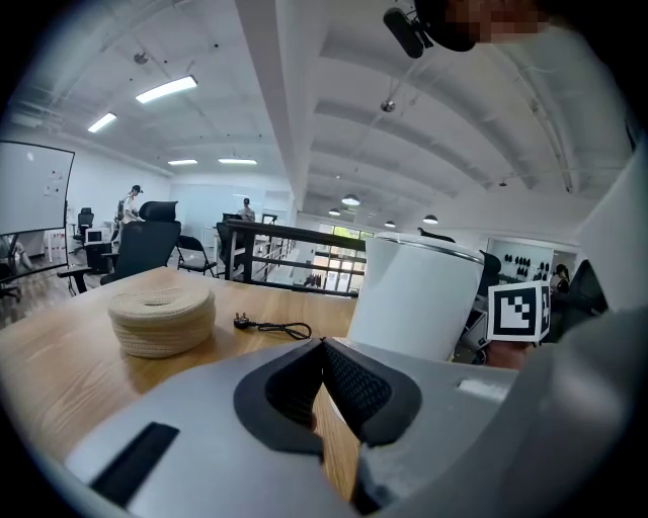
### Calculate the distance from the surface at (x=262, y=193) to the surface at (x=380, y=177). Give it in feet. Answer in a sentence.
distance from the surface at (x=262, y=193) to the surface at (x=380, y=177) is roughly 14 feet

### Estimate depth: the surface at (x=262, y=193). Give it in feet. Answer in a sentence.
The distance from the camera to the surface at (x=262, y=193) comes out to 16 feet.

### Along the viewing direction, how far away is the surface at (x=193, y=169), in feet? Answer in a sentence.
Looking through the camera, the surface at (x=193, y=169) is about 14 feet away.

